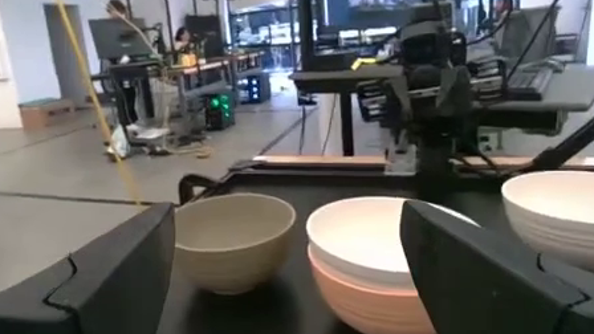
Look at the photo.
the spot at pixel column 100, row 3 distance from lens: 5.50 m
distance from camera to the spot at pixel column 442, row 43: 0.57 m
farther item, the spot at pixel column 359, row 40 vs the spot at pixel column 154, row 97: The spot at pixel column 154, row 97
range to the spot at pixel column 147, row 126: 4.84 m
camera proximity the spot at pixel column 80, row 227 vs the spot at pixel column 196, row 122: The spot at pixel column 80, row 227
